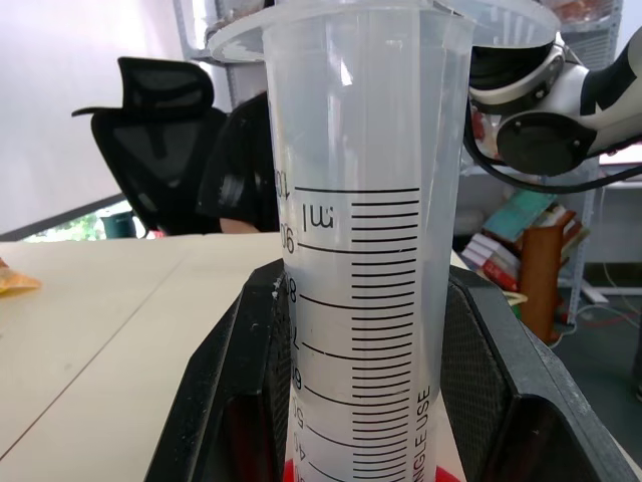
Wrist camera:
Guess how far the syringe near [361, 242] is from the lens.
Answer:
The depth is 7.0 centimetres.
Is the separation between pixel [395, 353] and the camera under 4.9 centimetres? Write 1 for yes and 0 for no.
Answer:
0
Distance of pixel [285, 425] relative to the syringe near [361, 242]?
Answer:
Just about 3.9 centimetres.
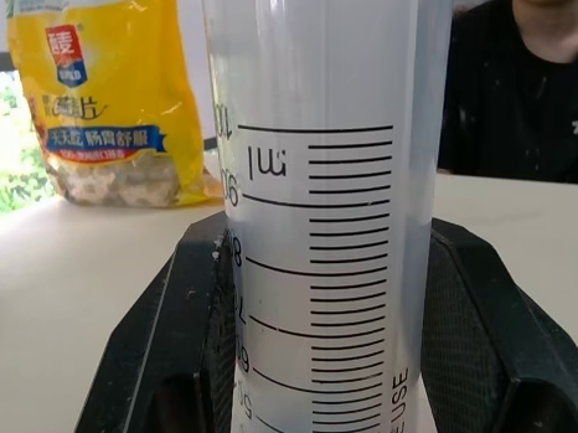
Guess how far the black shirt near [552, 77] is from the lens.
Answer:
The depth is 85.8 centimetres.
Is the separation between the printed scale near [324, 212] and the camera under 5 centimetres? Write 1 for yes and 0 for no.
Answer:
0
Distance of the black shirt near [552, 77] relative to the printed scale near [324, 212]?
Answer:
Just about 94.3 centimetres.
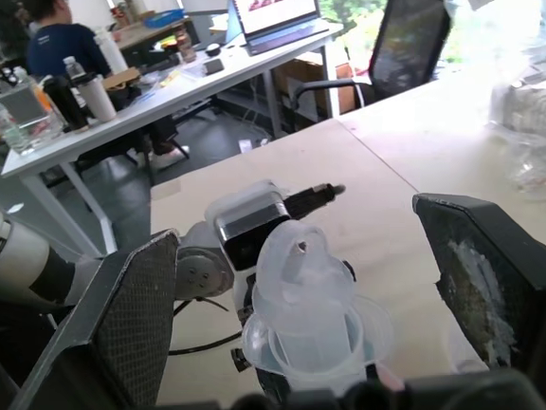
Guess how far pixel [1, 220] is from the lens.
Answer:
The depth is 29.2 centimetres.
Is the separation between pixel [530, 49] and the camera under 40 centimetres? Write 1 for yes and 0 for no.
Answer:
0
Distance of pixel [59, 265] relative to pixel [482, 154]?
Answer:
Just about 56.5 centimetres.
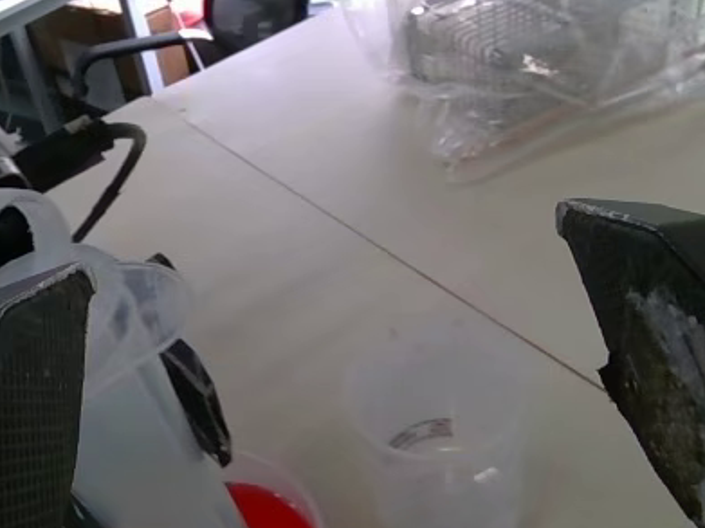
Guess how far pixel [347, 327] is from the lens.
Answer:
The depth is 45.4 centimetres.
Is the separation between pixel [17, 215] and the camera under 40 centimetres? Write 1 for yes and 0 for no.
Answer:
1
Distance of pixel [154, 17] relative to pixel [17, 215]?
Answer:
Just about 170.2 centimetres.
